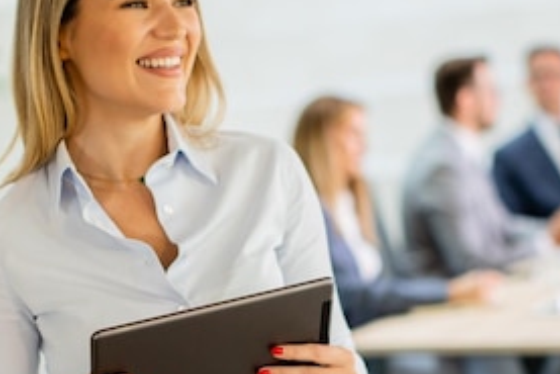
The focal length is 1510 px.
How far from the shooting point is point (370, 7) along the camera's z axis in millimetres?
8442

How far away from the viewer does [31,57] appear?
73.7 inches

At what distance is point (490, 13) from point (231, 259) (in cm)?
644

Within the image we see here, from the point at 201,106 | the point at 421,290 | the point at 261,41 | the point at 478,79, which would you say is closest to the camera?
the point at 201,106

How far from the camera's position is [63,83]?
1.90 meters

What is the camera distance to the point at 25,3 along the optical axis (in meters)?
1.88

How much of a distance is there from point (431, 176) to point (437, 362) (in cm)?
67

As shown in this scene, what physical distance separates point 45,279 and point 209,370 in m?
0.25

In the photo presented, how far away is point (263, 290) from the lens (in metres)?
1.89

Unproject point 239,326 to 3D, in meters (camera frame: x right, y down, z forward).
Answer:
(-0.05, 0.16, 1.71)

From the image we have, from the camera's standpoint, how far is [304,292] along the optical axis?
67.9 inches

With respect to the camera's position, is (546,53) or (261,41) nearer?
(546,53)

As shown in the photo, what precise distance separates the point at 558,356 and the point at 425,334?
1.19 m

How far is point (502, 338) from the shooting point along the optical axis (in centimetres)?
362

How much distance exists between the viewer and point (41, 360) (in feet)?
6.41

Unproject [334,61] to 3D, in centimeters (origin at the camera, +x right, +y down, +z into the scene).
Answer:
(31, -70, 854)

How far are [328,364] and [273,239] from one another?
0.68 ft

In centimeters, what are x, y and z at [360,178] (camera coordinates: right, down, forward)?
(24, -2, 451)

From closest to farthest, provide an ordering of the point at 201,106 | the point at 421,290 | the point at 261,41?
the point at 201,106 → the point at 421,290 → the point at 261,41

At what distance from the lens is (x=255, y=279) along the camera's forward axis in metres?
1.90

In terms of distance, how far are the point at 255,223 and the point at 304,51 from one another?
6.72 metres

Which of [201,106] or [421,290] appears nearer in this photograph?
[201,106]
